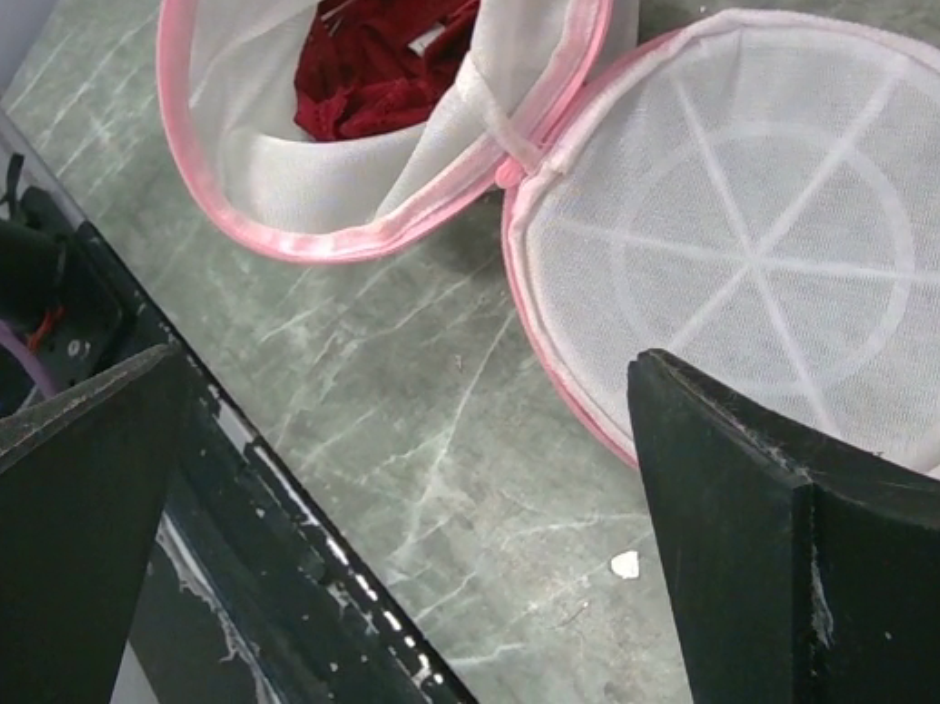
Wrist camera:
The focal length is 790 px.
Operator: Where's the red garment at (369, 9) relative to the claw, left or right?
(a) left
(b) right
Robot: a
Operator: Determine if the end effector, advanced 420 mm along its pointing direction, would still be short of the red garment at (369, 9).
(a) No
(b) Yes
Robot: a
